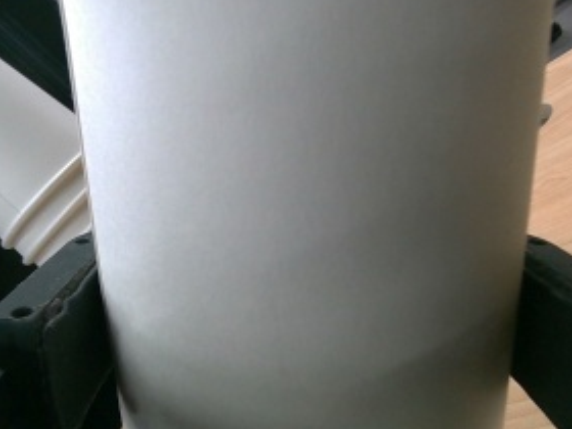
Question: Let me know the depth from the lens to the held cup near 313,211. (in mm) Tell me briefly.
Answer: 56 millimeters.

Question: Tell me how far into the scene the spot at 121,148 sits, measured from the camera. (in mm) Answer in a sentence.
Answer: It's 60 millimeters away.

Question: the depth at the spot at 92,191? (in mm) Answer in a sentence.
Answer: That's 68 millimeters.

